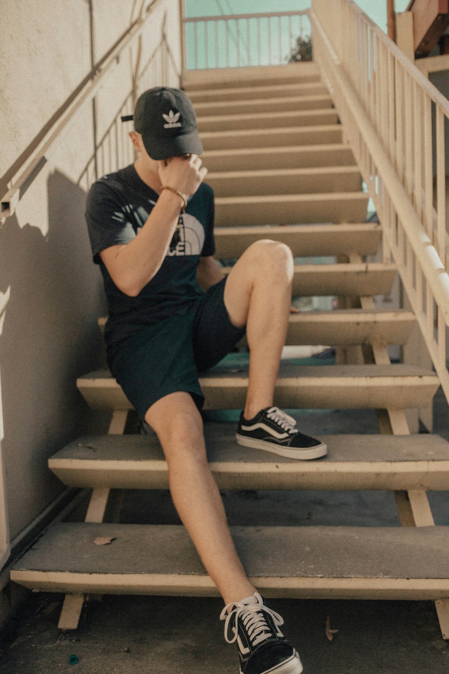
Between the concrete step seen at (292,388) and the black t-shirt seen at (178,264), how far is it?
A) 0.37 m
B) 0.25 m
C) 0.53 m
C)
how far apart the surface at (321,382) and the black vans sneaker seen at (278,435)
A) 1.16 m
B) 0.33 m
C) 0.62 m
B)
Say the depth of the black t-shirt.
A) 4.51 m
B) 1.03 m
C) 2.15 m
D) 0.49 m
C)
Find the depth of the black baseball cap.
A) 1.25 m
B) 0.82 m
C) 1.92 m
C)
